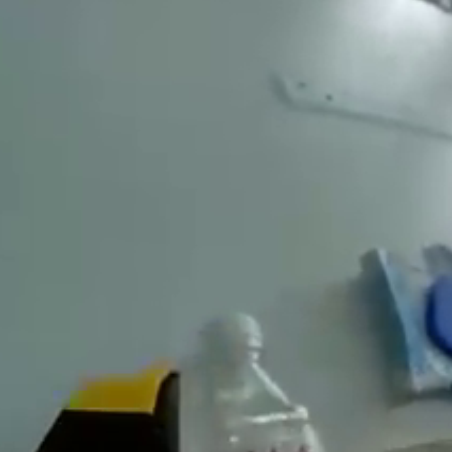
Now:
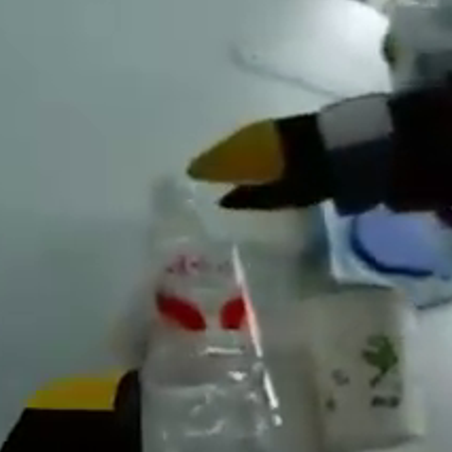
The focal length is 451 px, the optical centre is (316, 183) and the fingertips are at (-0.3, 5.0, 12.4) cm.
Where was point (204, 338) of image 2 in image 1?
out of view
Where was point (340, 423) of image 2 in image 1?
out of view
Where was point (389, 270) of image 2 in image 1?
out of view
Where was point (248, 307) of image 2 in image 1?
out of view
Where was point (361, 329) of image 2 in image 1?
out of view
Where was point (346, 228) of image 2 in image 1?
[421, 314]
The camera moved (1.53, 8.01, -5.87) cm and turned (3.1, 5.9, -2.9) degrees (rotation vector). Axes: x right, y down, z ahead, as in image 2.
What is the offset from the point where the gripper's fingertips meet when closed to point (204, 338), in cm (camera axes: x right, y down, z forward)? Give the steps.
In image 1: out of view, so can't triangulate
Estimated depth ~ 18.4 cm
Right of the camera ~ -4.9 cm
Down from the camera ~ 6.8 cm
From the fingertips = (right, down, depth) - fingertips = (-4.9, 6.8, 18.4) - (-0.3, 5.0, 12.4) = (-4.6, 1.8, 6.0) cm
Is that point where the fingertips would close? no
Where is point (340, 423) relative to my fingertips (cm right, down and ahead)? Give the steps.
In image 1: out of view, so can't triangulate
Estimated depth ~ 21.2 cm
Right of the camera ~ 1.3 cm
Down from the camera ~ 12.6 cm
From the fingertips = (right, down, depth) - fingertips = (1.3, 12.6, 21.2) - (-0.3, 5.0, 12.4) = (1.6, 7.6, 8.8) cm
Is that point where the fingertips would close? no
